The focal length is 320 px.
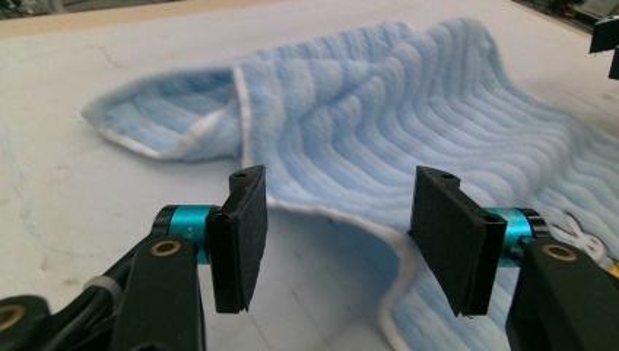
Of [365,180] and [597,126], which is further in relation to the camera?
[597,126]

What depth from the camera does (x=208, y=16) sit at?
0.973 ft

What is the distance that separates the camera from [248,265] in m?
0.080

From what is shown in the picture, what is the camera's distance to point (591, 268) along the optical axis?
0.061m

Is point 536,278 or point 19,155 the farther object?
point 19,155

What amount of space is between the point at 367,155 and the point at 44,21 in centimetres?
27.9

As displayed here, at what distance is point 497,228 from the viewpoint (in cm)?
7.0

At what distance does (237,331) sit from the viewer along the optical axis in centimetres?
12.3

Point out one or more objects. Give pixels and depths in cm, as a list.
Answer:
- white hem (343,218): 15.5 cm

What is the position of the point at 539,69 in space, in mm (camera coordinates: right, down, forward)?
(244, -113, 334)

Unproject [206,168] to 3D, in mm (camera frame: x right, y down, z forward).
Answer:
(-57, -4, 175)

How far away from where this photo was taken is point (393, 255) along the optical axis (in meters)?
0.154

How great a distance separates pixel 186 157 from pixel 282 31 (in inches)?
7.18

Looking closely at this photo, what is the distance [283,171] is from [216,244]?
99mm

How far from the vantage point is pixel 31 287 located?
12.2cm

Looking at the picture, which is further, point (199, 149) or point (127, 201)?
point (199, 149)

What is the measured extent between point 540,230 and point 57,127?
8.96 inches

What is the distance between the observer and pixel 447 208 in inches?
3.32
